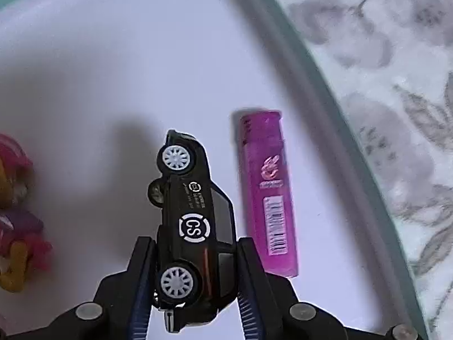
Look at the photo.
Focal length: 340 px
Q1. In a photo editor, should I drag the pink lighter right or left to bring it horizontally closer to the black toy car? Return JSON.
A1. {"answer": "left"}

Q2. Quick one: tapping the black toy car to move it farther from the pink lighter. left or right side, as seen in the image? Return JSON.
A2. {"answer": "right"}

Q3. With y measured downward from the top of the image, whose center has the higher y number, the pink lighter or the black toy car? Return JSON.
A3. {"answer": "the black toy car"}

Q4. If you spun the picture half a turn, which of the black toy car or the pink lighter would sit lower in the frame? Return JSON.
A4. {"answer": "the pink lighter"}

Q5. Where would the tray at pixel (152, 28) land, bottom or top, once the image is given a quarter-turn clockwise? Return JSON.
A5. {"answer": "top"}

